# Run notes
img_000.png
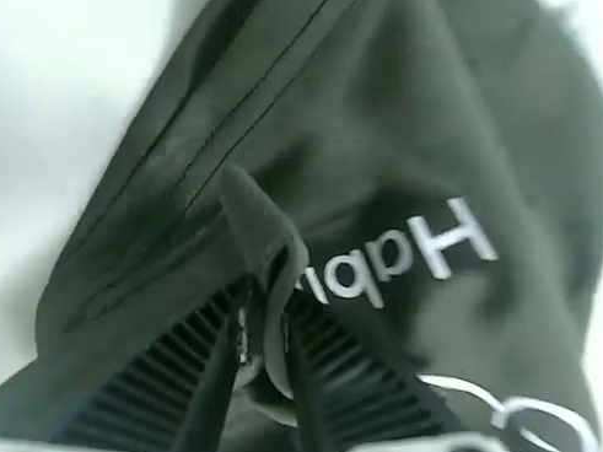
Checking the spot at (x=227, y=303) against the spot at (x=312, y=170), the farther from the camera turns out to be the spot at (x=312, y=170).
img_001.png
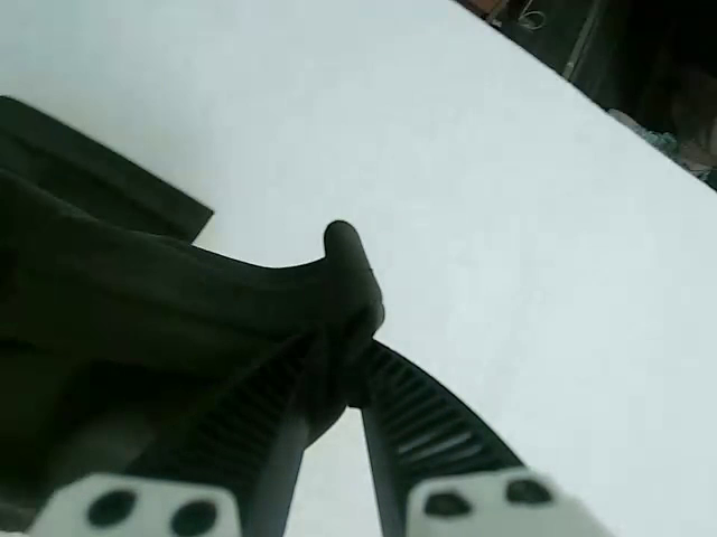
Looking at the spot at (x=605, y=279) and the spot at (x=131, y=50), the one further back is the spot at (x=605, y=279).
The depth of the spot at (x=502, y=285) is 0.292 metres.
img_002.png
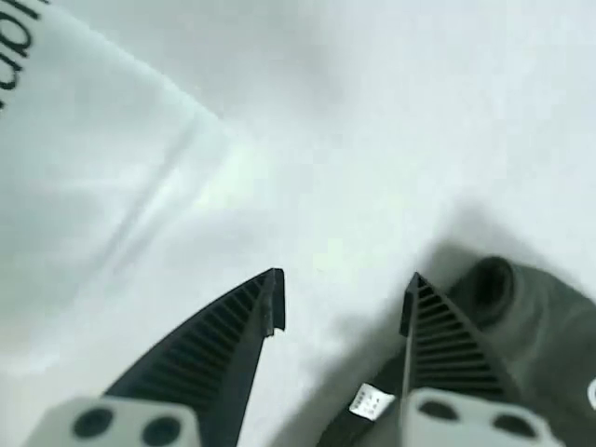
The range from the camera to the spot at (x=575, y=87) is 0.172 metres.
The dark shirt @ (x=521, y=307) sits 0.167 metres from the camera.
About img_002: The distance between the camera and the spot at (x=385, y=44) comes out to 0.163 metres.
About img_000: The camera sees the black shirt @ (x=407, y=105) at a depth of 0.162 metres.
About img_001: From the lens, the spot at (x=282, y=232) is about 0.260 metres away.
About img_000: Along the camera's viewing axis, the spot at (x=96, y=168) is 0.156 metres out.
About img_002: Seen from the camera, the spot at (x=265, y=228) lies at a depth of 0.185 metres.
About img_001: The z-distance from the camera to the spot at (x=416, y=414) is 0.101 metres.
